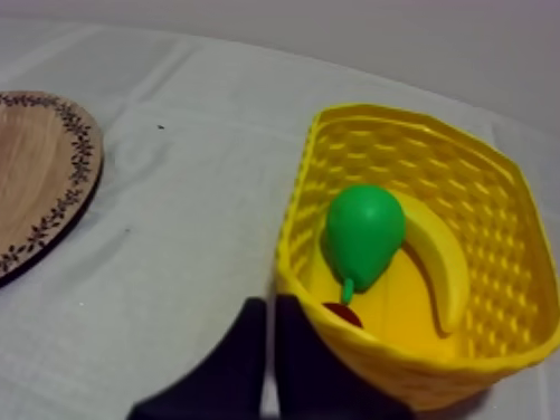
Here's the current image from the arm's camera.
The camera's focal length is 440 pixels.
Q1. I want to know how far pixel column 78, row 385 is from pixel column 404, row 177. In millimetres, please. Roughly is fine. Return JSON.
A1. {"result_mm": 307}

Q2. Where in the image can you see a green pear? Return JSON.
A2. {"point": [363, 235]}

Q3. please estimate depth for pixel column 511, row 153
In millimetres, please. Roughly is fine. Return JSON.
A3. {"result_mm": 542}

